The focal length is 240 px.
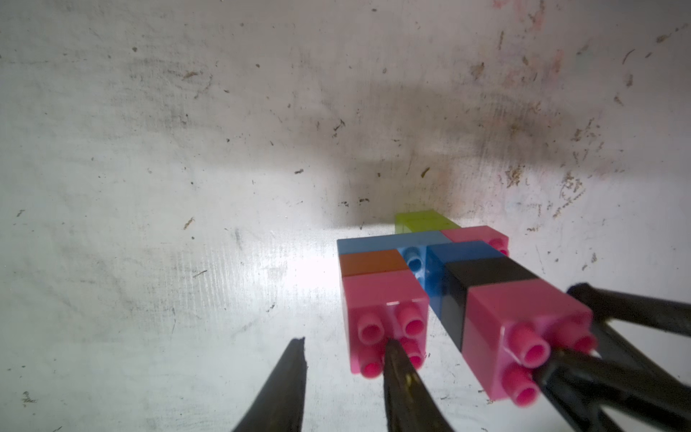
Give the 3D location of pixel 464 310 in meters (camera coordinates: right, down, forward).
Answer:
(0.048, 0.035, 0.095)

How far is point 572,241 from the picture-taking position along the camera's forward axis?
0.207 m

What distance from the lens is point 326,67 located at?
0.500ft

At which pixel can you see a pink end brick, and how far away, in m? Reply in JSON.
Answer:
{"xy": [384, 299], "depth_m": 0.090}

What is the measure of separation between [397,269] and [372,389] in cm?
18.2

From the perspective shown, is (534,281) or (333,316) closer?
(534,281)

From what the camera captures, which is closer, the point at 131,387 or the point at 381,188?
the point at 381,188

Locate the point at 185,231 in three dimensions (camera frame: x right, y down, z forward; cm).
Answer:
(-11.3, 1.0, 17.2)

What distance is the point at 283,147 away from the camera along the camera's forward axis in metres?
0.163

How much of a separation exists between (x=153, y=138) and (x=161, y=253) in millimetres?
75

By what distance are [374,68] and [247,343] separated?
0.220m

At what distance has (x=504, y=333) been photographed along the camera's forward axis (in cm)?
7.6

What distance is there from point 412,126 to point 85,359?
0.304m

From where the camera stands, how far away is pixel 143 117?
0.491 feet

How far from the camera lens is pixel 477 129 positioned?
0.173 metres

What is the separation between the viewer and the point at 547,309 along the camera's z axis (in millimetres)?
79

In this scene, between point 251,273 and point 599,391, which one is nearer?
point 599,391

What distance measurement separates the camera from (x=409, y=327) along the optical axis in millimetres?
91
